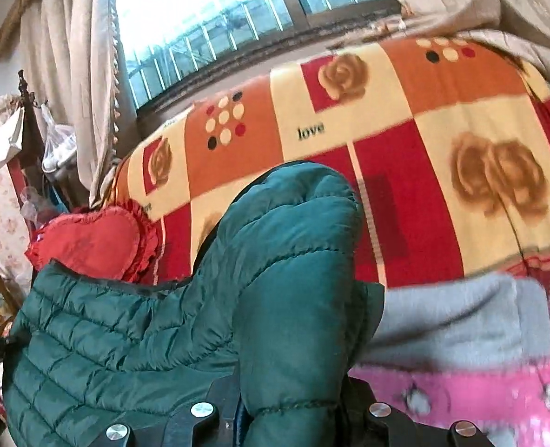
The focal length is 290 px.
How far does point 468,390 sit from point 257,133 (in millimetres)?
584

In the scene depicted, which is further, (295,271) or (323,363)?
(295,271)

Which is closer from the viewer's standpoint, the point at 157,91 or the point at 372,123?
the point at 372,123

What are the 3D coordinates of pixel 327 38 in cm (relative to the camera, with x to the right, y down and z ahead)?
(14.7, -57.6, 73.6)

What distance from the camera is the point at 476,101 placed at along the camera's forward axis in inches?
15.06

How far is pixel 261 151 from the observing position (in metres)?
0.585

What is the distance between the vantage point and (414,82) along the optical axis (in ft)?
1.458

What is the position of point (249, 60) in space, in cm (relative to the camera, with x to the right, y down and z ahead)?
(-8.7, -56.0, 86.0)

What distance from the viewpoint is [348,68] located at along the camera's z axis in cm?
51.3

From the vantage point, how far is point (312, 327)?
0.080 m

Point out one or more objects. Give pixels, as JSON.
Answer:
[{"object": "window", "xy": [208, 21]}]

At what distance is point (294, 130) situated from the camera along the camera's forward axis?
0.554m

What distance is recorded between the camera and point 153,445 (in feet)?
0.184

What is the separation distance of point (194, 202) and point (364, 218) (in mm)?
400

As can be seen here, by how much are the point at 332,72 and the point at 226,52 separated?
0.809m

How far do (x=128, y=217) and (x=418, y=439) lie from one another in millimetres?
867

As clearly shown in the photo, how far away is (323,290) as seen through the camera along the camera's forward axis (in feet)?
0.289
